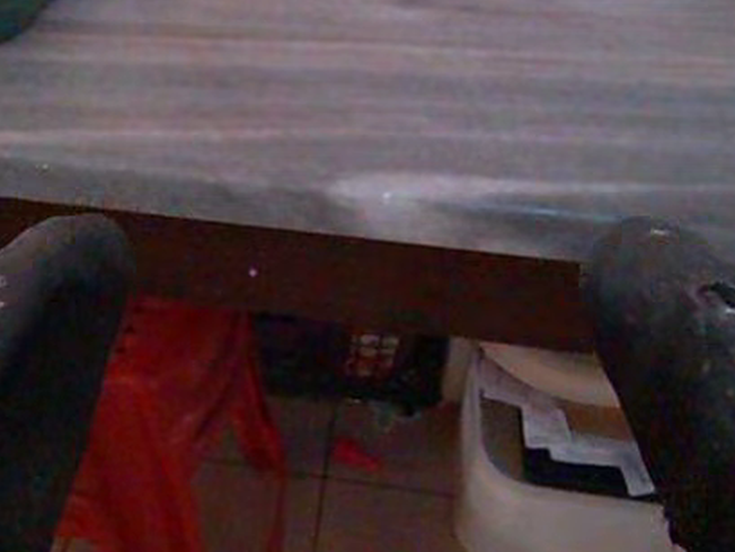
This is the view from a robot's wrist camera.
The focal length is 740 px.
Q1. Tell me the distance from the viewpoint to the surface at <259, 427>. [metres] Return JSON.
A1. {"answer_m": 0.818}

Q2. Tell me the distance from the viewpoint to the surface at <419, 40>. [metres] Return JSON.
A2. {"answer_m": 0.248}

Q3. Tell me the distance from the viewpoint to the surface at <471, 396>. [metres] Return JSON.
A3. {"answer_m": 0.778}

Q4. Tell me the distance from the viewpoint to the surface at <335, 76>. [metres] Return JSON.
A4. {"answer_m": 0.228}

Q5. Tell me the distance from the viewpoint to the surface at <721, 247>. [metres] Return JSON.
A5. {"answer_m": 0.185}

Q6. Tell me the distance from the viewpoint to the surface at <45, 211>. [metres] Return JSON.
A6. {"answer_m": 0.198}

